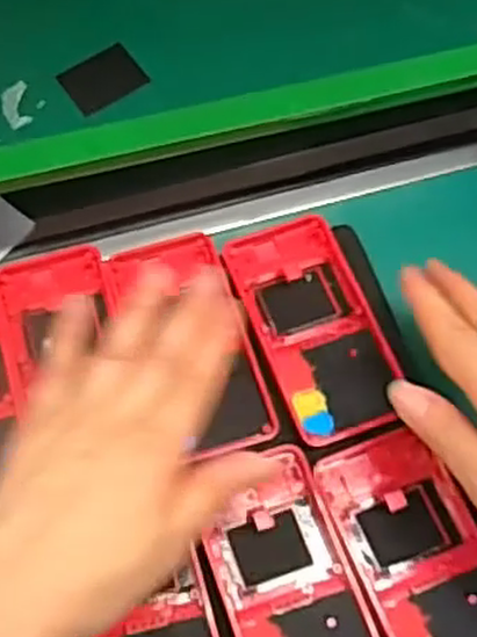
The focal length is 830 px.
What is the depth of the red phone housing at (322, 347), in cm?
44.4
